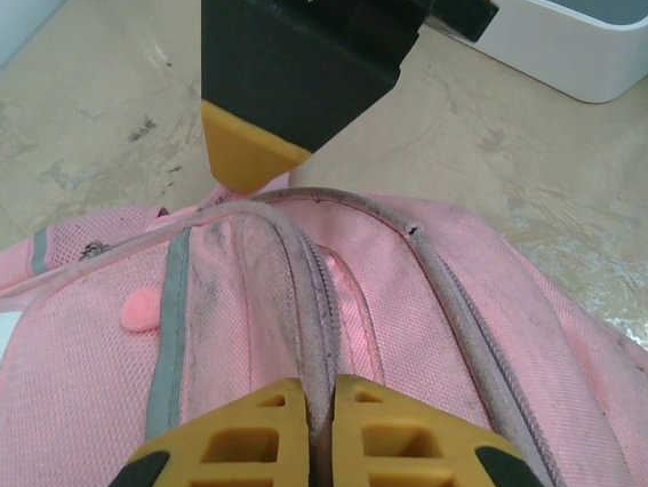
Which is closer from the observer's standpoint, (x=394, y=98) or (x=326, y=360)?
(x=326, y=360)

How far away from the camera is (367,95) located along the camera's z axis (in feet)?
0.34

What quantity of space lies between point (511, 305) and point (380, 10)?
0.09 m

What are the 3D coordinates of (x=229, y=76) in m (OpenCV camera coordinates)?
(-0.024, -0.042, 0.111)

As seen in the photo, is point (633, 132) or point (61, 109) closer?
point (633, 132)

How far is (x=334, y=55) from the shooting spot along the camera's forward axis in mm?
98

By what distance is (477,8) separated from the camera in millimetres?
88

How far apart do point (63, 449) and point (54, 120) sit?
43.7cm

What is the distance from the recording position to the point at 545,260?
0.27 meters

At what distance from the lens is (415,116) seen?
1.167ft

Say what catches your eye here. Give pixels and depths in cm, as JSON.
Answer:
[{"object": "white bin", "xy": [572, 30], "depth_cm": 29.8}]

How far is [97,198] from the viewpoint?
0.38m

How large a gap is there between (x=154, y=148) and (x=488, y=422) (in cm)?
37.8

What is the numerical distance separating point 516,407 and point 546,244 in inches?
7.67

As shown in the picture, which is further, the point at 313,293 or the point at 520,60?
the point at 520,60

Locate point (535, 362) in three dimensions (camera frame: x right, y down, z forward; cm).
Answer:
(5.6, 3.2, 12.0)

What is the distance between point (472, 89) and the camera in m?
0.36

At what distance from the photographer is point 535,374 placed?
11.8 cm
